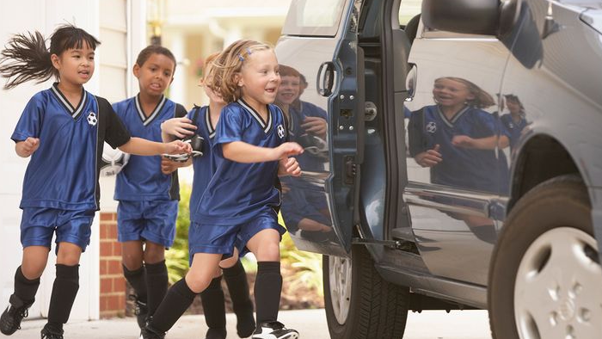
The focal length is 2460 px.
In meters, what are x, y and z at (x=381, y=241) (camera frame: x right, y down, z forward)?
(0.36, 0.32, 11.11)

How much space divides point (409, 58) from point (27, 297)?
12.0ft

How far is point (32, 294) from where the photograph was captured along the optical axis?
13027 mm

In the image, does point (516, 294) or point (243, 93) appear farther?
point (243, 93)

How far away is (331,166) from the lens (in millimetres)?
11248

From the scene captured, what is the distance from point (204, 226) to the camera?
11080mm

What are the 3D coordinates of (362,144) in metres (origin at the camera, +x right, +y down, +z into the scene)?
(0.28, -0.12, 11.31)

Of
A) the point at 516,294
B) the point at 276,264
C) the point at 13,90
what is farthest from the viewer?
the point at 13,90

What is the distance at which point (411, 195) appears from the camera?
9.93 meters

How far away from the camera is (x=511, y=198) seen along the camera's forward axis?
8162mm

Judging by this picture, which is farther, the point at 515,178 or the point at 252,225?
the point at 252,225

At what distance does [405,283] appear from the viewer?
426 inches

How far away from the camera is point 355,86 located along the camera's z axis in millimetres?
11314

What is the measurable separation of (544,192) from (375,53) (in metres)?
4.26

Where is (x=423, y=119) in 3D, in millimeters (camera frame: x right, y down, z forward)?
(486, -199, 9764)

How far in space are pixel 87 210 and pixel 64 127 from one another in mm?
448

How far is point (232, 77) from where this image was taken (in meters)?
11.2

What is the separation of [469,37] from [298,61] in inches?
120

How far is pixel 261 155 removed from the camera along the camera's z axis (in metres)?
10.6

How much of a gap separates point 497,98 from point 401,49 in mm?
2860

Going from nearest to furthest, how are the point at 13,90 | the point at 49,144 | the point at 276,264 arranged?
the point at 276,264, the point at 49,144, the point at 13,90

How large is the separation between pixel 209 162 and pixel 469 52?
3.89 metres

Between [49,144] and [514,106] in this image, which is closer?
[514,106]
